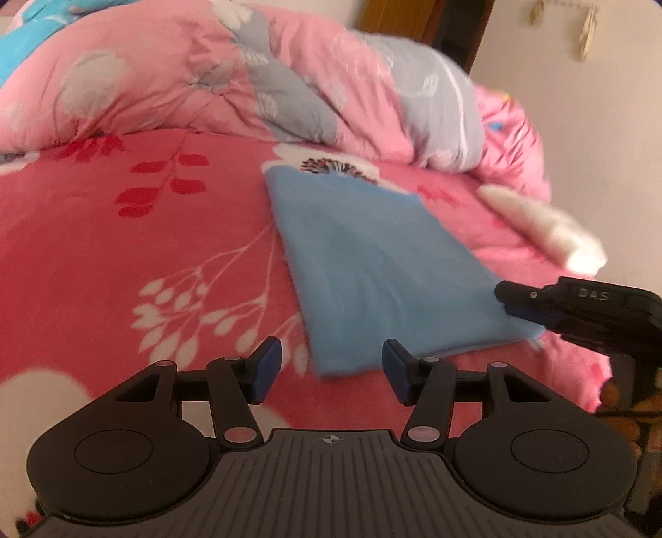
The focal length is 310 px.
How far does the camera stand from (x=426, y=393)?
0.077 metres

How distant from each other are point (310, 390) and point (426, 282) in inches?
5.80

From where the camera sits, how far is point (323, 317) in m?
0.195

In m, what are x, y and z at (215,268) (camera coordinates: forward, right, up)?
(0.212, -0.085, 0.001)

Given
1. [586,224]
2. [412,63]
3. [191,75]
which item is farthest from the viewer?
[586,224]

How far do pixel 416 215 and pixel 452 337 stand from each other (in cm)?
19.7

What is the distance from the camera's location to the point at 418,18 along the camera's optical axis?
1.827m

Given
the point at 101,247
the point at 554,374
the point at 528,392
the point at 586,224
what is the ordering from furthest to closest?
the point at 586,224
the point at 554,374
the point at 101,247
the point at 528,392

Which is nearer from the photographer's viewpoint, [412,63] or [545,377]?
[545,377]

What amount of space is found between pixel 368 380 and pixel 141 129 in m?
0.474

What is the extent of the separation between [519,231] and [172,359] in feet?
1.986

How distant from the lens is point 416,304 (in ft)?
0.743

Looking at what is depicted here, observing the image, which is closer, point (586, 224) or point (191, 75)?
point (191, 75)

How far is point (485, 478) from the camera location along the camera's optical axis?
4.3cm

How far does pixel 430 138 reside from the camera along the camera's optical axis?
1.785ft

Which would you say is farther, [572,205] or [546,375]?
[572,205]

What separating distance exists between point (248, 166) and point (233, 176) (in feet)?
0.150

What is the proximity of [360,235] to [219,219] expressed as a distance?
133mm

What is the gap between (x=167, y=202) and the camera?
0.881 feet

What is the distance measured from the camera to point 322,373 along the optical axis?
0.539 feet

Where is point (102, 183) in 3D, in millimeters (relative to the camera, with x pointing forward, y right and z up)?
(263, -259, 97)

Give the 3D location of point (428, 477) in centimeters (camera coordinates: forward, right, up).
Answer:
(4.6, 1.8, -3.9)

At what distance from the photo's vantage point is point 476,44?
58.71 inches
